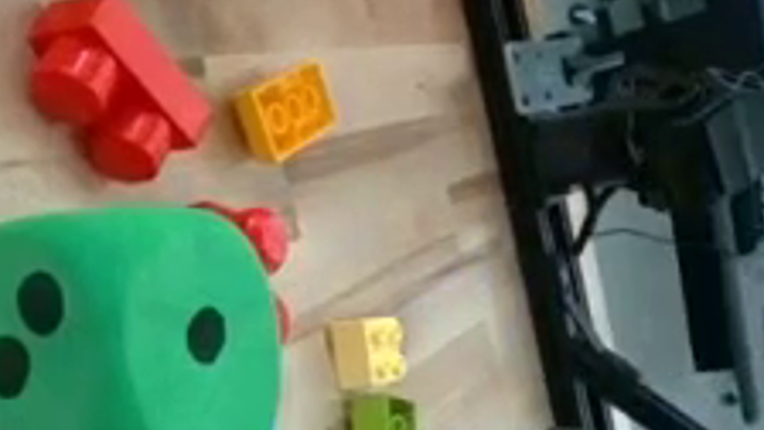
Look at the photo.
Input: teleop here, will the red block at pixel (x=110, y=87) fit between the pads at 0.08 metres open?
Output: Yep.
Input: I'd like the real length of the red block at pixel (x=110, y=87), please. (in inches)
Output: My estimate is 2.5 inches.
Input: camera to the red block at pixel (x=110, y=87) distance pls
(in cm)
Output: The red block at pixel (x=110, y=87) sits about 37.6 centimetres away.
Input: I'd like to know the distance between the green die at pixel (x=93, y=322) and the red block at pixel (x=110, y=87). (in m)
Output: About 0.121 metres, straight-line.
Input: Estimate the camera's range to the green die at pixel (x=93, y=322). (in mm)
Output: Maybe 286 millimetres.
